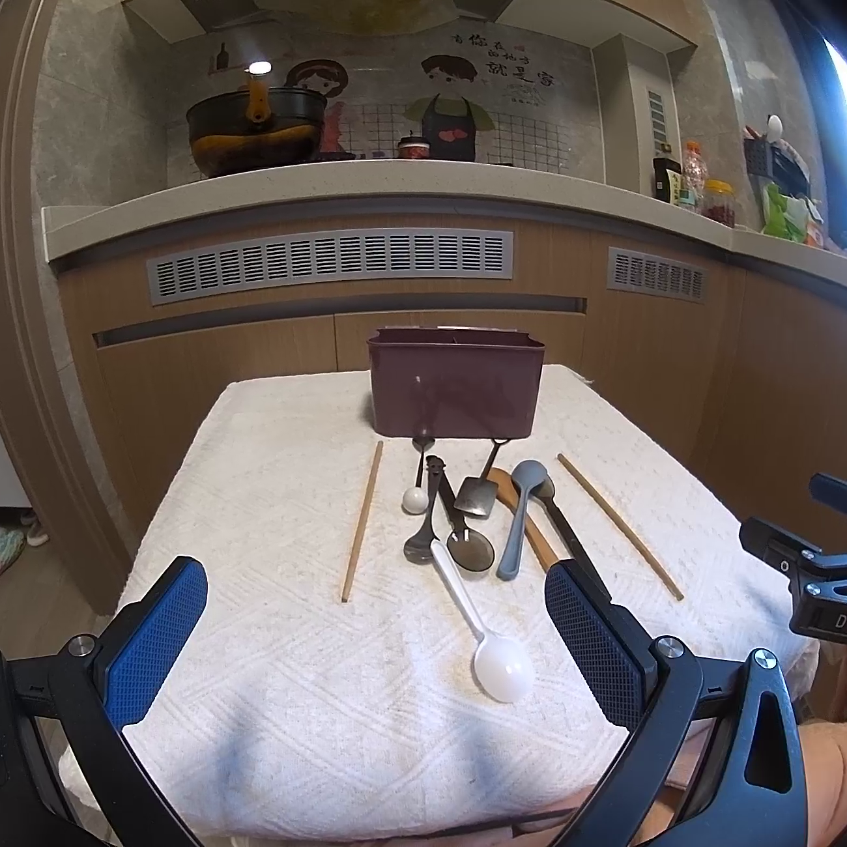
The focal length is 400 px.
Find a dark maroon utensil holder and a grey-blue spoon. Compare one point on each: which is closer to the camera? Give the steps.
Dark maroon utensil holder: at (439, 380), depth ≈ 40.2 cm
Grey-blue spoon: at (530, 474), depth ≈ 33.9 cm
Compare the depths: 33.9 < 40.2
Closer: grey-blue spoon
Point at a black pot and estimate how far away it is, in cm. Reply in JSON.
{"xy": [233, 145], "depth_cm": 57.8}
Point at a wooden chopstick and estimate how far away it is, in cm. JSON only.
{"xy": [599, 498], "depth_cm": 32.0}
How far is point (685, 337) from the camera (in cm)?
64.1
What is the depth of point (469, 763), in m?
0.15
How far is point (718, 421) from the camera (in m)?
0.68
